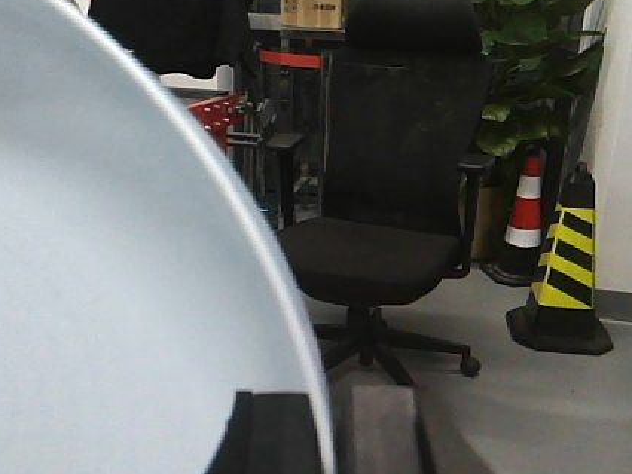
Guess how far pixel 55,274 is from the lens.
0.5 feet

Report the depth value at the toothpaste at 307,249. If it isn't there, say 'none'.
none

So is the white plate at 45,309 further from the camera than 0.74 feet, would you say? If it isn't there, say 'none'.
no

